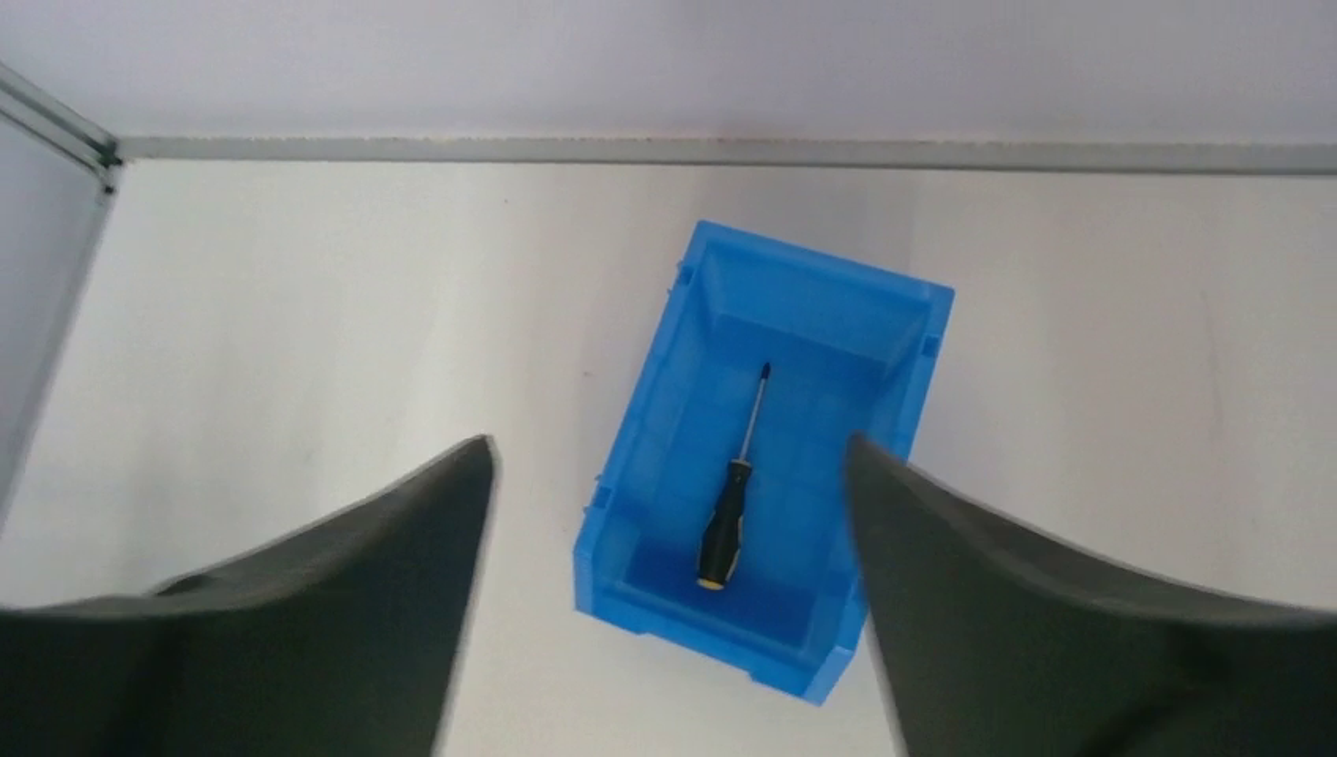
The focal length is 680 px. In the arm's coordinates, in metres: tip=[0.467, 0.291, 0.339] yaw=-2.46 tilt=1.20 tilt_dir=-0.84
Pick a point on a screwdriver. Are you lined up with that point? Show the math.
Screwdriver: pixel (721, 540)
Spot straight below the gripper: (733, 543)
Error right in the image ≈ -0.007 m
Error up in the image ≈ 0.002 m
Image right, in the arm's axes = (cos(yaw), sin(yaw)) = (cos(-2.46), sin(-2.46)) = (-0.777, -0.630)
Image up, in the arm's axes = (-sin(yaw), cos(yaw)) = (0.630, -0.777)
Move = error right * image right + error up * image up = -0.007 * (-0.777, -0.630) + 0.002 * (0.630, -0.777) = (0.007, 0.003) m
Goal = tip + move = (0.467, 0.291) + (0.007, 0.003) = (0.474, 0.294) m
Distance to move = sqrt(0.007^2 + 0.003^2) = 0.008 m
Lined up (within 0.02 m)? 0.008 < 0.02, so yes
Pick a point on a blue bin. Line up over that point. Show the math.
Blue bin: pixel (782, 306)
Spot straight below the gripper: (733, 543)
Error right in the image ≈ 0.039 m
Error up in the image ≈ 0.151 m
Image right, in the arm's axes = (cos(yaw), sin(yaw)) = (cos(-2.46), sin(-2.46)) = (-0.777, -0.630)
Image up, in the arm's axes = (-sin(yaw), cos(yaw)) = (0.630, -0.777)
Move = error right * image right + error up * image up = 0.039 * (-0.777, -0.630) + 0.151 * (0.630, -0.777) = (0.065, -0.142) m
Goal = tip + move = (0.467, 0.291) + (0.065, -0.142) = (0.532, 0.149) m
Distance to move = sqrt(0.065^2 + (-0.142)^2) = 0.156 m
Lined up before moving (within 0.02 m)? 0.156 >= 0.02, so no
